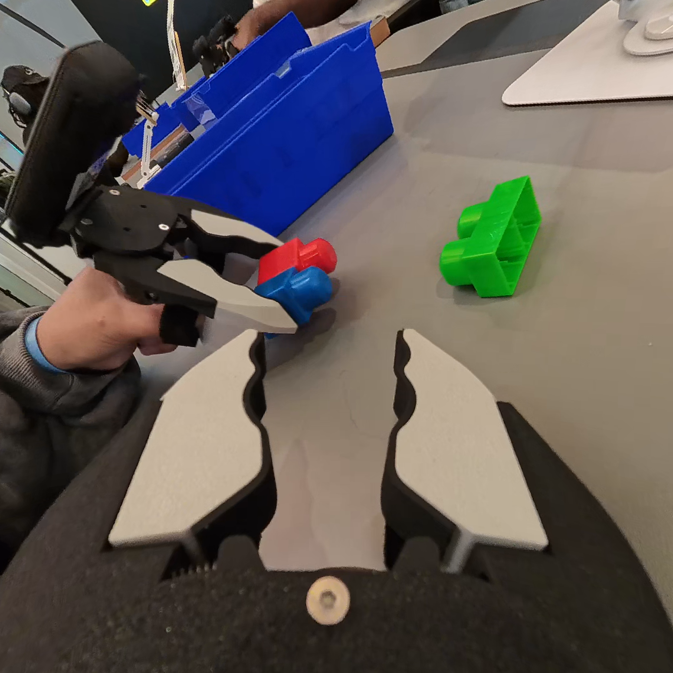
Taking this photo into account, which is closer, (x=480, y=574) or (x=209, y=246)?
(x=480, y=574)

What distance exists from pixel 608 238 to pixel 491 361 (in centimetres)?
9.3

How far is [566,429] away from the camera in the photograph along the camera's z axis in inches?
5.61

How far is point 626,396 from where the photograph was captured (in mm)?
140

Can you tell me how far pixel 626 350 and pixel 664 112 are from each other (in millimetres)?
185

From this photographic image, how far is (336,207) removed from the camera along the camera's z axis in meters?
0.39

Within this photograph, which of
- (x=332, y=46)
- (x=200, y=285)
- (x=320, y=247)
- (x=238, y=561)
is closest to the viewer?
(x=238, y=561)

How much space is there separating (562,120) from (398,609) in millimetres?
349

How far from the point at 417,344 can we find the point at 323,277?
13.4 centimetres

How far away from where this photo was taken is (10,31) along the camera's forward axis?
357.7 centimetres

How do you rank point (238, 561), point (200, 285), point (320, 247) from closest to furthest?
point (238, 561) → point (200, 285) → point (320, 247)

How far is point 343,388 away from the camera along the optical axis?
21.7 cm

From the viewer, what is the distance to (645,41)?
0.901 feet

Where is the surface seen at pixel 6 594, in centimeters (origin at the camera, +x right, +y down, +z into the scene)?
(-5.0, 3.9, 5.0)

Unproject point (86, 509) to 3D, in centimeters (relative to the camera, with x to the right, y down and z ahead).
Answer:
(-4.6, 3.2, 6.2)

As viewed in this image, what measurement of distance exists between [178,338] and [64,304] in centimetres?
9.1

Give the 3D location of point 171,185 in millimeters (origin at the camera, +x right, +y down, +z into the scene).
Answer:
(-237, -214, 515)

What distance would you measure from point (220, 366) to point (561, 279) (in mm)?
181

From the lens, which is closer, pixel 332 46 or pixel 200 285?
pixel 200 285

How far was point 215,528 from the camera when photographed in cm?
6.1

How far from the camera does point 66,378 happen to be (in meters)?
0.26

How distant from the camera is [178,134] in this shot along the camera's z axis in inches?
66.38
